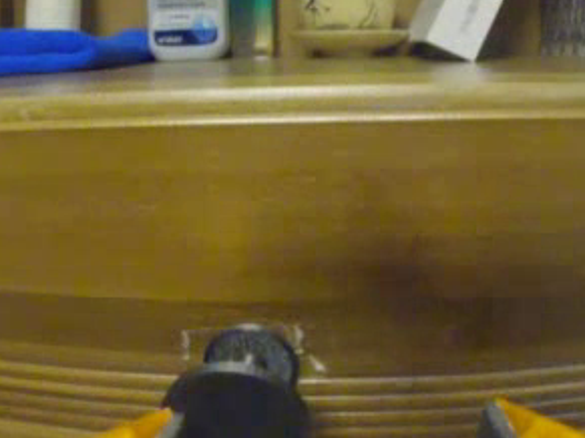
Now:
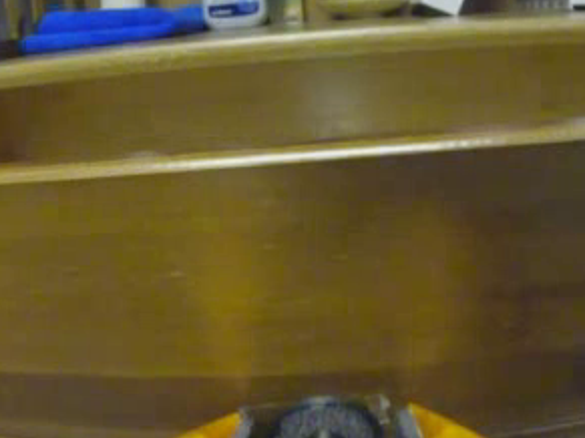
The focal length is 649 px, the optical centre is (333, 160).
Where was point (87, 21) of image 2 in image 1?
out of view
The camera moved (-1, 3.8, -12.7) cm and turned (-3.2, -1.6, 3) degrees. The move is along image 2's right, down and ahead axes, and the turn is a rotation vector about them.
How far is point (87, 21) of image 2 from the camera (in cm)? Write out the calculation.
Match in image 1: out of view, so can't triangulate
Estimated depth: about 49.1 cm
